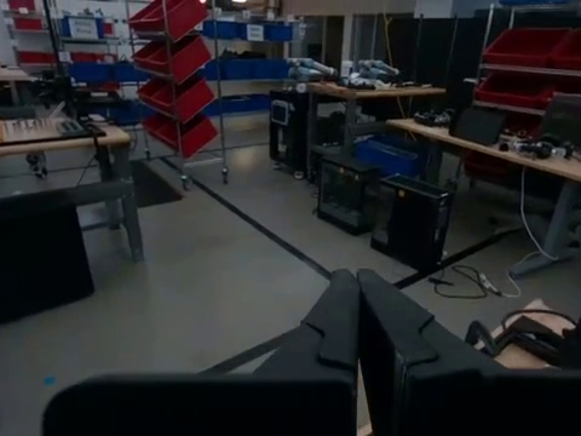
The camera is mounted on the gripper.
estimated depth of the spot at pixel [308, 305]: 7.3 feet
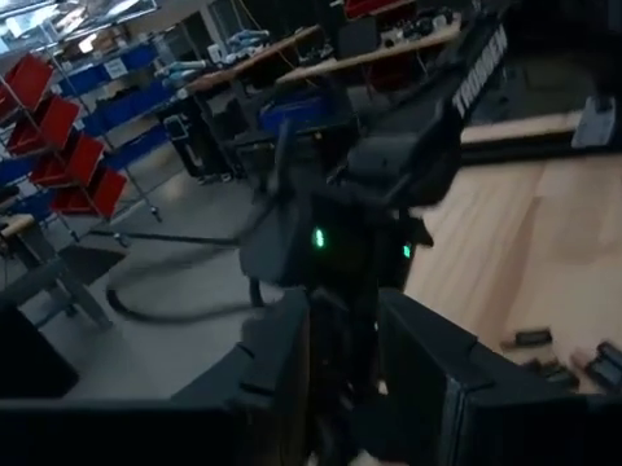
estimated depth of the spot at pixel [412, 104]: 1.1 feet
